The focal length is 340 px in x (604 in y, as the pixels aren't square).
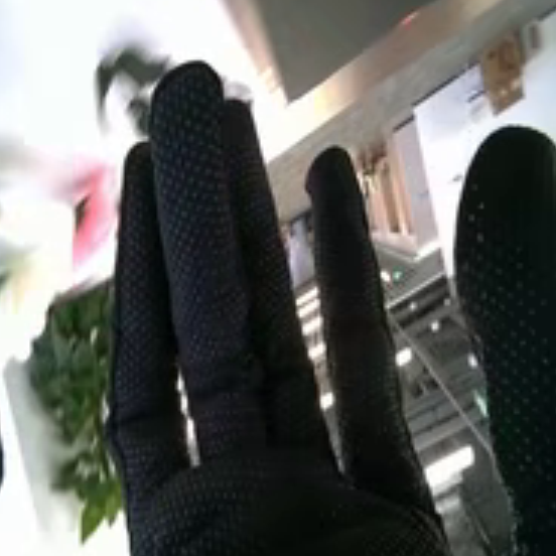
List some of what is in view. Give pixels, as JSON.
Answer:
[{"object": "blurred pink flower", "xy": [92, 213]}]

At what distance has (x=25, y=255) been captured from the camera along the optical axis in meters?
0.263

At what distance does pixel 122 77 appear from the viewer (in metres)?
0.174

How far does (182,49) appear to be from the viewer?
0.600ft

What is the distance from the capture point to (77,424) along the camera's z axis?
2926 mm

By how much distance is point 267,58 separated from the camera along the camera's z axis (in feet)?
0.755
